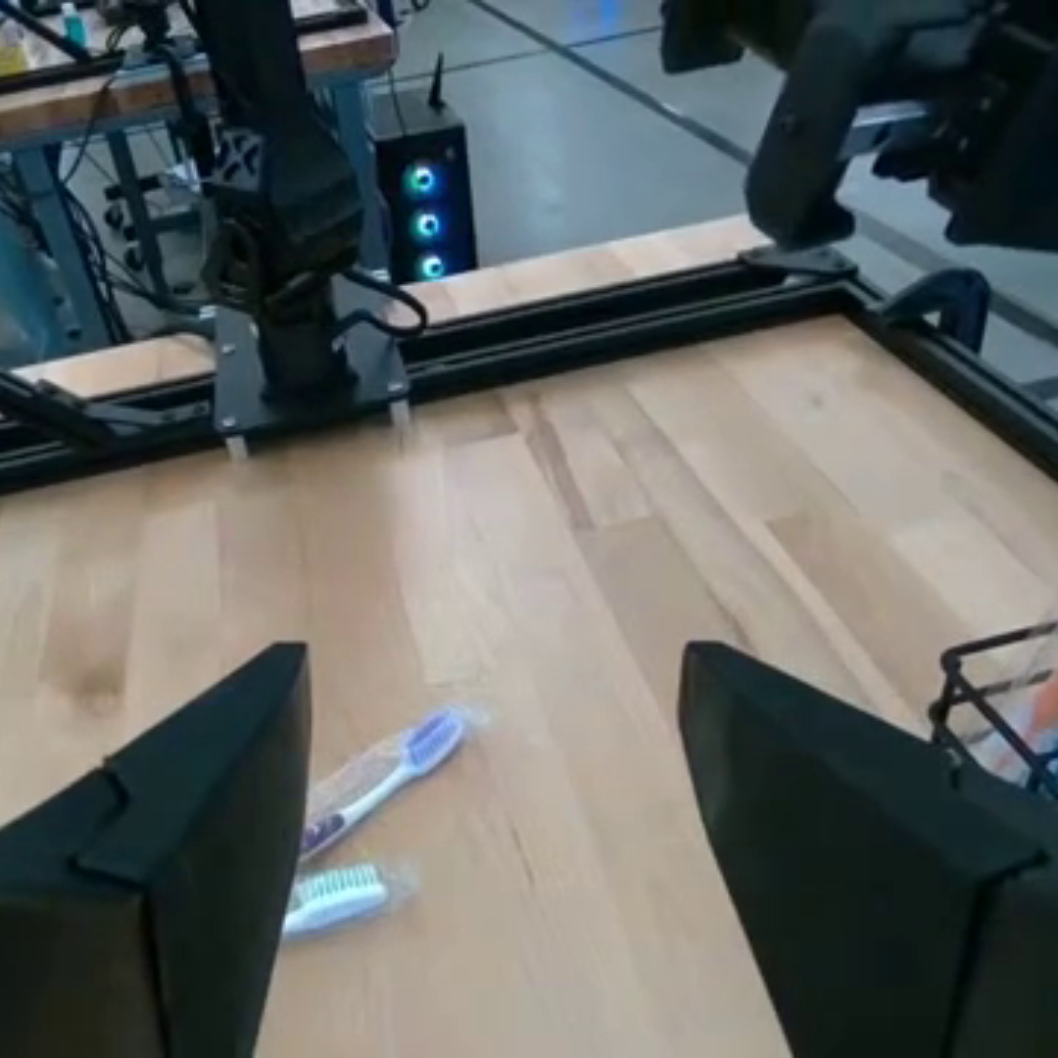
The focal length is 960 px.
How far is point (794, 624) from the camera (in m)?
0.431
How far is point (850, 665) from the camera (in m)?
0.408
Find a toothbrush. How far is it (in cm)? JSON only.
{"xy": [433, 739], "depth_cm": 39.7}
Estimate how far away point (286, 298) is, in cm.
57.2
